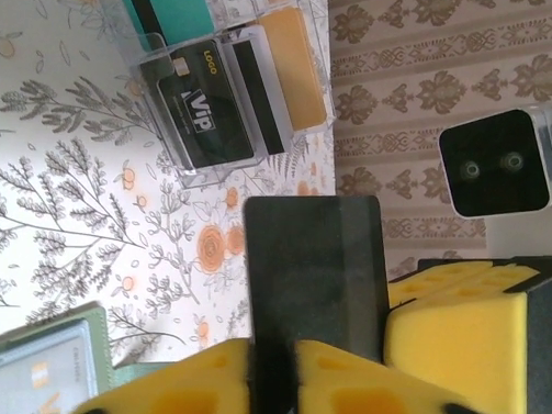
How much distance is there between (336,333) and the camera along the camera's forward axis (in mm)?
106

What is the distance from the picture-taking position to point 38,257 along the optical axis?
0.216 metres

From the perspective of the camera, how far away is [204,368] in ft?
0.251

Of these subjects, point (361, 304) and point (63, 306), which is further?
point (63, 306)

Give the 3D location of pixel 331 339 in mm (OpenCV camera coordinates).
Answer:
(14, 32, 104)

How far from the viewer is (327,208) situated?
0.350ft

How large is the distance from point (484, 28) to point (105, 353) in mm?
676

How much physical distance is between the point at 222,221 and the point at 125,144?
0.407 ft

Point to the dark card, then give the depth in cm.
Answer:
[313, 269], 10.2 cm

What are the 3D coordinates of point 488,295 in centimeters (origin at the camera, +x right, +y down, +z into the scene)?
(5.9, 2.5, 12.0)

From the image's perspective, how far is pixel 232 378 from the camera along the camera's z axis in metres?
0.072

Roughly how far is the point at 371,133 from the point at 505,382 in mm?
640

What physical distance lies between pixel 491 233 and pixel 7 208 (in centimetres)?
22.4

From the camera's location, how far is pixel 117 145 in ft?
0.880

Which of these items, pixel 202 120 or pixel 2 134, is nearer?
pixel 2 134

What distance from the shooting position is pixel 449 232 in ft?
2.169

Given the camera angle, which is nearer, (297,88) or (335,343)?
(335,343)

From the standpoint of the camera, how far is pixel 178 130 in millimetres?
308
